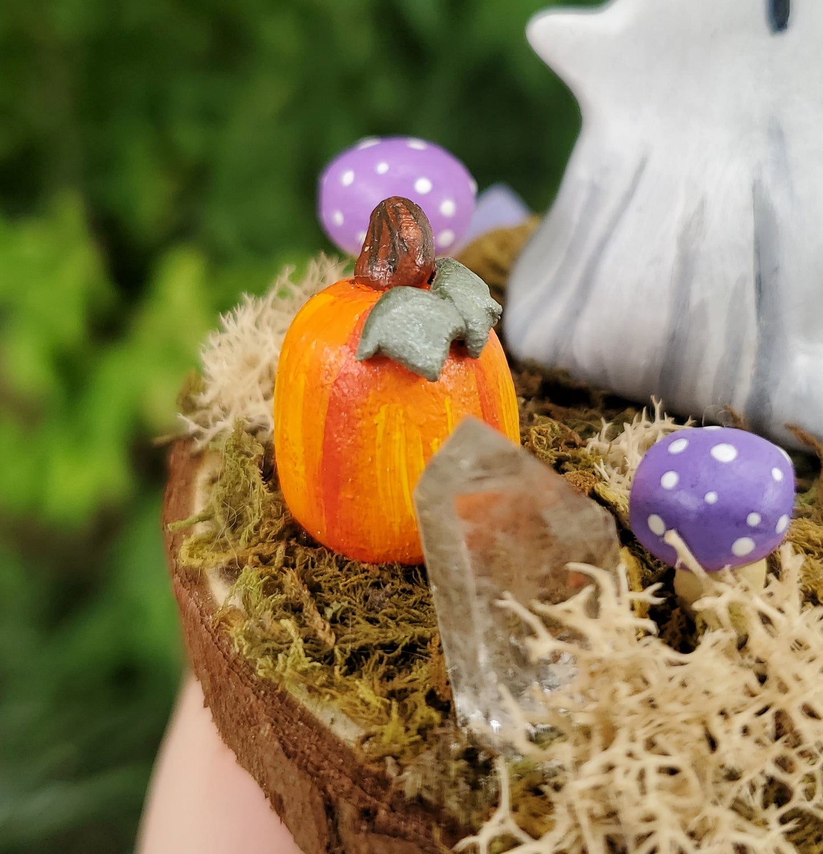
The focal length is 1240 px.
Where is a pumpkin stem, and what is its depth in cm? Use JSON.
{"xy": [396, 247], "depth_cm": 9.1}
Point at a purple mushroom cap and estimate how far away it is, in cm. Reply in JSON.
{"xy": [713, 495], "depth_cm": 7.9}
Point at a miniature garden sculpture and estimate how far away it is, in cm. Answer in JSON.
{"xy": [384, 387], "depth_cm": 8.9}
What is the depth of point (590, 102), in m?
0.112
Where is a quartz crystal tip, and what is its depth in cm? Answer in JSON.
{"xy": [499, 556], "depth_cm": 7.8}
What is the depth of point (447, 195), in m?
0.114
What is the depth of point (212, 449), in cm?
11.2
